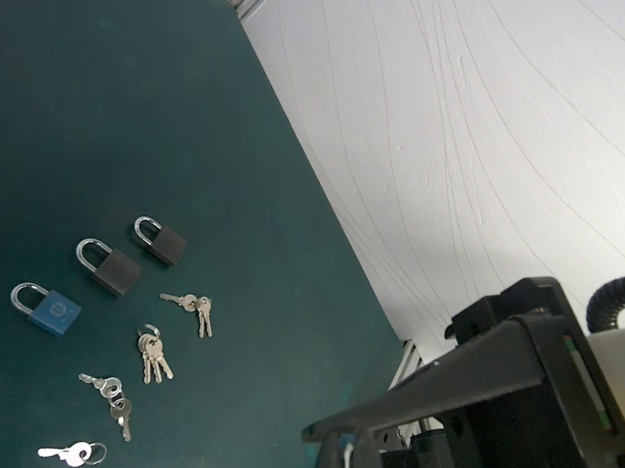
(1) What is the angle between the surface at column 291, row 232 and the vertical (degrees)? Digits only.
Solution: 90
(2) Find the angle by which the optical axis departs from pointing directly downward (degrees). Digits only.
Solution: 59
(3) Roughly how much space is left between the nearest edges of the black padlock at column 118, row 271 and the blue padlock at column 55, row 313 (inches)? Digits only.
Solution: 1.1
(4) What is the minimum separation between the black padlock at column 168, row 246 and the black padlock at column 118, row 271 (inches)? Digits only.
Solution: 1.0
